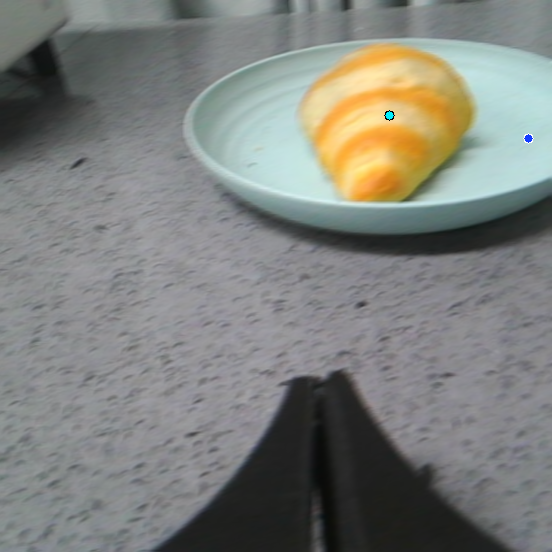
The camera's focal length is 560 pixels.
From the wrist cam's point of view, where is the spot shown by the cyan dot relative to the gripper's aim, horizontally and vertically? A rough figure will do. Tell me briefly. 29 millimeters right and 45 millimeters up.
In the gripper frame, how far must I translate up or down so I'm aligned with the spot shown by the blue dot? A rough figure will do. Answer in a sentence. The spot shown by the blue dot is 30 millimeters up.
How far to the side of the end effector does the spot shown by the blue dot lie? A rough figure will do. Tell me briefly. Roughly 105 millimeters right.
